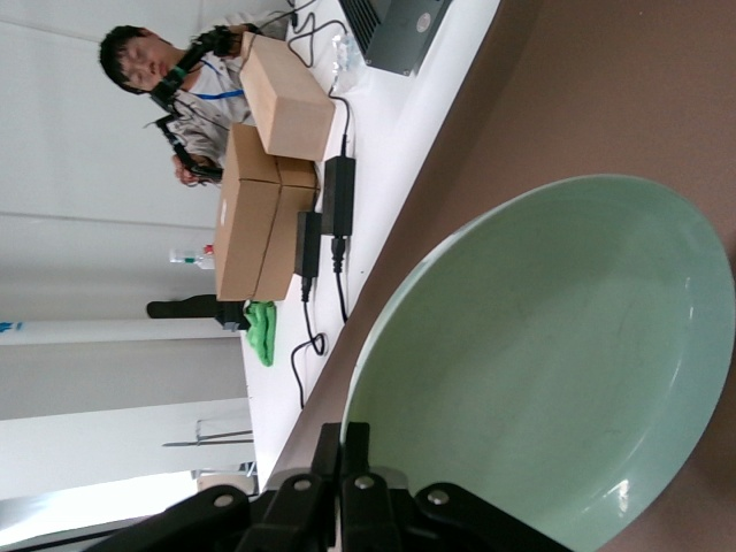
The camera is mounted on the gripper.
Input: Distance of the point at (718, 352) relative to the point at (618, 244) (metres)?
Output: 0.068
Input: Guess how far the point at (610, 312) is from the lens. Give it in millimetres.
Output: 173
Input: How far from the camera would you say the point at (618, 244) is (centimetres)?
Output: 15.8
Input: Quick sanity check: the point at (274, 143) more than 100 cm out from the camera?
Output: No
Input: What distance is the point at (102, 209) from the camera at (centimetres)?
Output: 185.9
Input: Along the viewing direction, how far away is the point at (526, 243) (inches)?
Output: 5.9
